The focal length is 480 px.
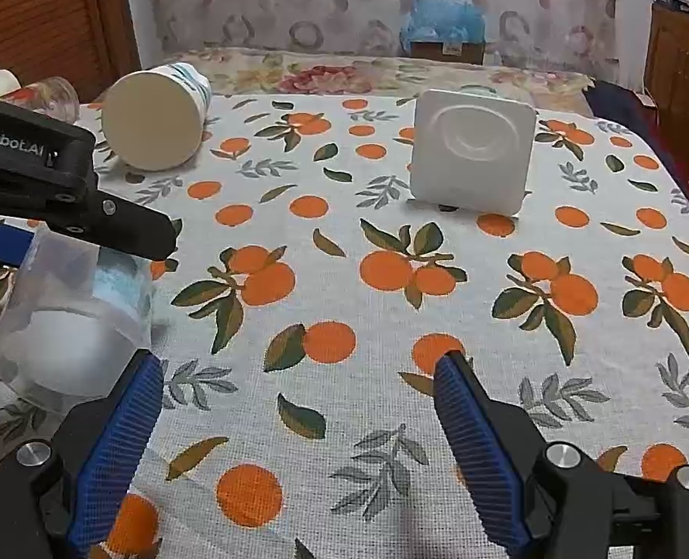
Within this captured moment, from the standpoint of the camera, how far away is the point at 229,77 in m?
1.239

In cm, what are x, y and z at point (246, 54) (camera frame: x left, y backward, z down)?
(30.1, -137.1, -71.1)

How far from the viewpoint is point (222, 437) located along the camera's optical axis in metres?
0.155

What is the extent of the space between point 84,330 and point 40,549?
93 mm

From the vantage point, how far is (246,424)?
160 millimetres

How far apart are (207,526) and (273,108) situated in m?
0.328

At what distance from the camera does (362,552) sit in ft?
0.410

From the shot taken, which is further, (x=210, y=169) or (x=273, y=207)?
(x=210, y=169)

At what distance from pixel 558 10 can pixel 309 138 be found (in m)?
1.948

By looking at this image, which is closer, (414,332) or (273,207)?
(414,332)

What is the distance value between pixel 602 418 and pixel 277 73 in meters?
1.315

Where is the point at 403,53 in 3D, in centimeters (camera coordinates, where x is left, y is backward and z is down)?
(-28.4, -198.0, -101.5)

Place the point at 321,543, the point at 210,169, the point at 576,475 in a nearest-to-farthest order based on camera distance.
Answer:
the point at 576,475 → the point at 321,543 → the point at 210,169

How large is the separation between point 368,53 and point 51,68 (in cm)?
143.2

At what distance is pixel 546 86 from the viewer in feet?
3.928

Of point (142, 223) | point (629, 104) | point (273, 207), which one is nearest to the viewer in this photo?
point (142, 223)

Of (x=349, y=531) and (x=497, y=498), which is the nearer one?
(x=497, y=498)

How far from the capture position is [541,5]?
168.1 centimetres

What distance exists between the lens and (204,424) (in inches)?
6.28

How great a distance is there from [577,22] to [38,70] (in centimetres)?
203.4

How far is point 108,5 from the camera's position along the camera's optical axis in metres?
1.184

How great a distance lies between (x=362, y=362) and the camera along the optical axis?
18.1 centimetres

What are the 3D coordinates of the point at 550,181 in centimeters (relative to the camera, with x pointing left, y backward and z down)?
(-13.1, -27.7, -5.9)
